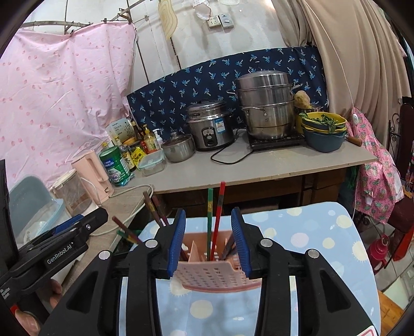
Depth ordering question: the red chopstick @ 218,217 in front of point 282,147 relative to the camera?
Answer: Yes
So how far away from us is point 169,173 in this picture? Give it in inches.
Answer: Roughly 31.0 in from the viewpoint.
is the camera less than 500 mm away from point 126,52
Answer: No
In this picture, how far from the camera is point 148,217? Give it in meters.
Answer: 0.718 m.
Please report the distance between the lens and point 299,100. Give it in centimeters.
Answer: 68.7 cm.
